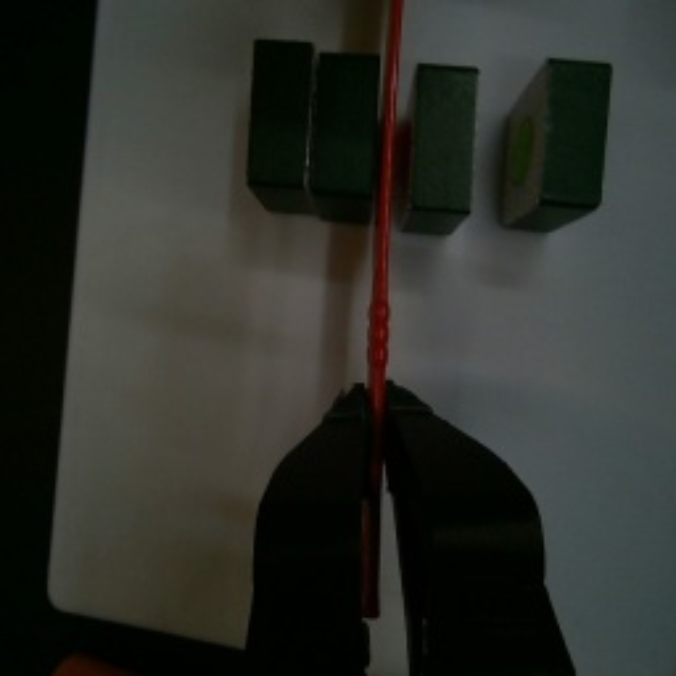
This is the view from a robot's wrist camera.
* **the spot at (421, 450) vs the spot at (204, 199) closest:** The spot at (421, 450)
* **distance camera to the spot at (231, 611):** 18.3 cm
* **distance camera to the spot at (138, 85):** 18.2 cm
